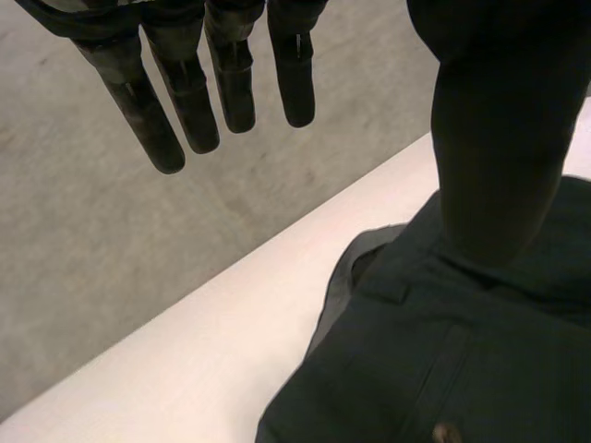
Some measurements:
### Is the distance from the camera to the white table located at <186, 370> smaller than the distance from the camera to the spot at <214, 300>? Yes or no?
yes

### Of the spot at <390, 39> and the spot at <37, 103>, which one is farther from the camera?
spot at <390, 39>

### Do you think the spot at <167, 408> or the spot at <267, 292> is closer to the camera?
spot at <167, 408>

### From this vantage point, how far off is the spot at <174, 233> in centimeters? Just the number.
72.7

